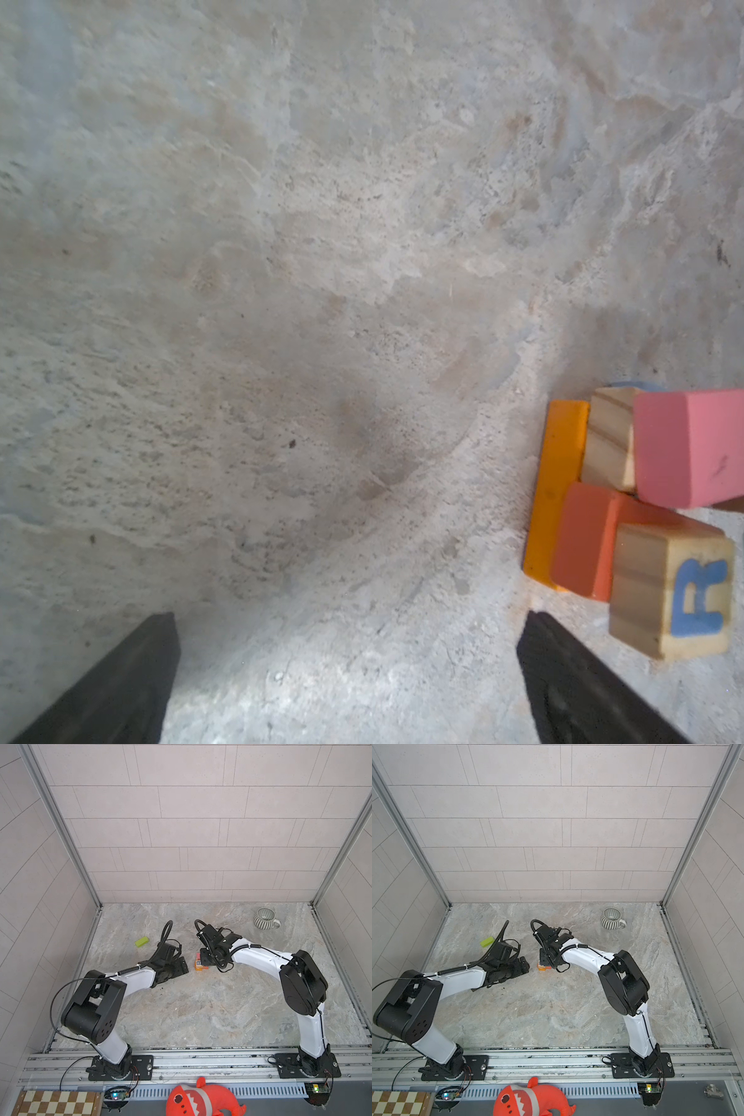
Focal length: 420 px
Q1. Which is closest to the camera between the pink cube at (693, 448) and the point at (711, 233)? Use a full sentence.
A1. In this photo, of the pink cube at (693, 448) and the point at (711, 233), the one closer to the camera is the pink cube at (693, 448).

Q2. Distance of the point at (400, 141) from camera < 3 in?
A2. No.

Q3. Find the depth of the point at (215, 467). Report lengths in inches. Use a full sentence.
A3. The point at (215, 467) has a depth from the camera of 4.0 in.

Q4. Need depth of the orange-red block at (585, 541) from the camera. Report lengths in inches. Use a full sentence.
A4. Looking through the camera, the orange-red block at (585, 541) is about 4.9 in away.

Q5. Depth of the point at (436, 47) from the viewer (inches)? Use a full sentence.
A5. The distance from the camera to the point at (436, 47) is 5.4 in.

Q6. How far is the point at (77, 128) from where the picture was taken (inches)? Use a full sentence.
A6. The z-distance from the camera to the point at (77, 128) is 3.6 in.

